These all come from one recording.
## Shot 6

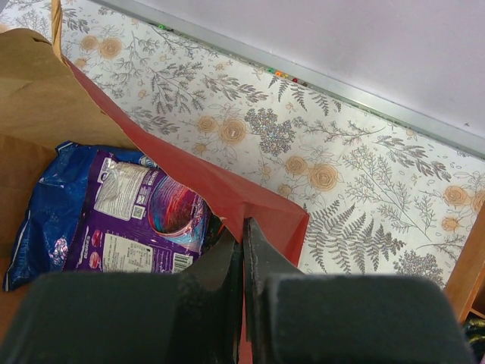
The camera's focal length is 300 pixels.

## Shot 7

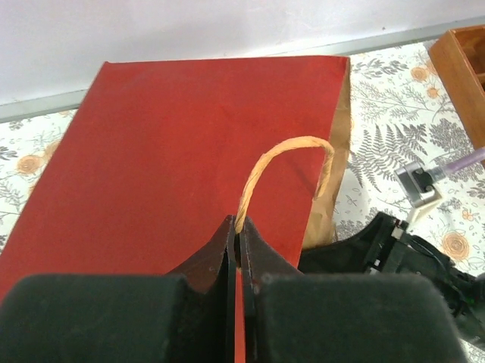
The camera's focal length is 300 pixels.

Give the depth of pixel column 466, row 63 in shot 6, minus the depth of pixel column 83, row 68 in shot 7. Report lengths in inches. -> -3.8 inches.
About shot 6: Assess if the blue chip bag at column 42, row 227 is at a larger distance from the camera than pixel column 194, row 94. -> No.
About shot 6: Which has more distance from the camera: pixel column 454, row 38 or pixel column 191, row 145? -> Pixel column 191, row 145.
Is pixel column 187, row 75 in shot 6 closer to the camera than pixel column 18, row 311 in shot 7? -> No.
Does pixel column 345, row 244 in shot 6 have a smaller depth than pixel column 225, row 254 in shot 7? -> No.
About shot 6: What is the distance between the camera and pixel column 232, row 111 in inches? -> 17.6 inches.
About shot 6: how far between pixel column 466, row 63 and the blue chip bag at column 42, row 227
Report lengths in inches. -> 19.4 inches.
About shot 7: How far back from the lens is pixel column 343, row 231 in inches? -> 15.6 inches.
